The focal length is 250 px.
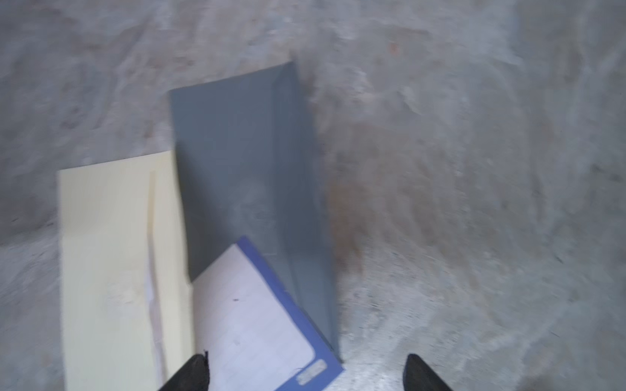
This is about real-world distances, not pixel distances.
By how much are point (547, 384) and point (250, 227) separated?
236mm

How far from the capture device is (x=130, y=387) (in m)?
0.19

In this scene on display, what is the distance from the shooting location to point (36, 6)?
0.859 feet

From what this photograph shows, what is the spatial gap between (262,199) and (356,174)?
78mm

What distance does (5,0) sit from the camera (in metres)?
0.27

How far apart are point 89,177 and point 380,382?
298 millimetres

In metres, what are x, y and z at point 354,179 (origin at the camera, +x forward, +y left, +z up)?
(0.206, -0.032, 0.011)

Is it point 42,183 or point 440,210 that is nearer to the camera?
point 440,210

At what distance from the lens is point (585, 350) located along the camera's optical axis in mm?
174

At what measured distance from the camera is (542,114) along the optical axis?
20.3 centimetres

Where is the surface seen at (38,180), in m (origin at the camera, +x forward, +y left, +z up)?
(0.231, 0.263, 0.014)

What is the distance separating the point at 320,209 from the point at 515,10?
0.668ft

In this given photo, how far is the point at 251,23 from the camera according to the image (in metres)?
0.24

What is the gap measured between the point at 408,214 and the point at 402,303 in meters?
0.06

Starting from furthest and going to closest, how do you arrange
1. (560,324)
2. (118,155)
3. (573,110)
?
(118,155) > (573,110) > (560,324)

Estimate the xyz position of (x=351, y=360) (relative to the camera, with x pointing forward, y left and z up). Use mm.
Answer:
(183, -29, -118)

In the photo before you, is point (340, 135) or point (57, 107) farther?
point (57, 107)

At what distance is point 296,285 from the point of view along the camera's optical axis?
0.635 feet

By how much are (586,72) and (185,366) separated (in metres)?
0.30

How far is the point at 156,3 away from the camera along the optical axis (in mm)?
249

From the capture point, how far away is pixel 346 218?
0.662ft

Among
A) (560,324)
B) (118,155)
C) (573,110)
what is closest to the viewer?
(560,324)

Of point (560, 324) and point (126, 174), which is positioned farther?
point (126, 174)
